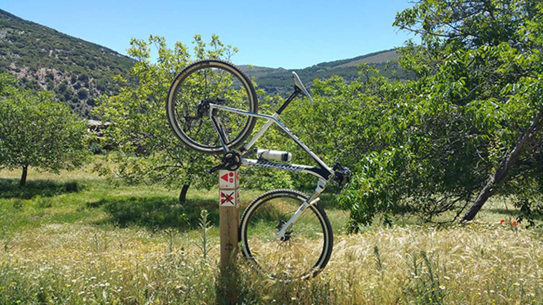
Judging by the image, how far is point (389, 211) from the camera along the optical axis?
26.0 ft

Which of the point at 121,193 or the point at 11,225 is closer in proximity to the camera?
the point at 11,225

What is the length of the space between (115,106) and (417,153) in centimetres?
1542

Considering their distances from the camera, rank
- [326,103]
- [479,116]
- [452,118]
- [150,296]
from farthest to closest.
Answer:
1. [326,103]
2. [452,118]
3. [479,116]
4. [150,296]

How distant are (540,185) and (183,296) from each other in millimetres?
7937

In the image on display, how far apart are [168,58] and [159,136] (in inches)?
153

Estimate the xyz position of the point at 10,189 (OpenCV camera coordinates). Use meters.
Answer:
(-15.61, 2.19, 23.05)

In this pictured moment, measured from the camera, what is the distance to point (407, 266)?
196 inches

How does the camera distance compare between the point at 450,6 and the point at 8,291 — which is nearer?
the point at 8,291

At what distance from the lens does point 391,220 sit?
8.29 meters

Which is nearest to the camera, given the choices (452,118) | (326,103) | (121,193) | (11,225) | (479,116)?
(479,116)

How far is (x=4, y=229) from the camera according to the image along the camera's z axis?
13609 millimetres

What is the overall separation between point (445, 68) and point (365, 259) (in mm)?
5106

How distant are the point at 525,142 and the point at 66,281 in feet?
26.4

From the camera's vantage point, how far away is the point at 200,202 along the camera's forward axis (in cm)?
2091

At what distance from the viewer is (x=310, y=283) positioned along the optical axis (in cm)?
446

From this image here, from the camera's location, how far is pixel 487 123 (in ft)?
23.1

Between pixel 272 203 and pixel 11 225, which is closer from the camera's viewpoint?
pixel 272 203

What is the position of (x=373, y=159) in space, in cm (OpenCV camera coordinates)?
(199, 13, 746)

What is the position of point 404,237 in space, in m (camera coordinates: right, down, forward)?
(2.15, 1.38, 6.23)

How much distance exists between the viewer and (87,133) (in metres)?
24.7

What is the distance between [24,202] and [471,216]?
20248 millimetres

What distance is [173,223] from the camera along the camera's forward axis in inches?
640
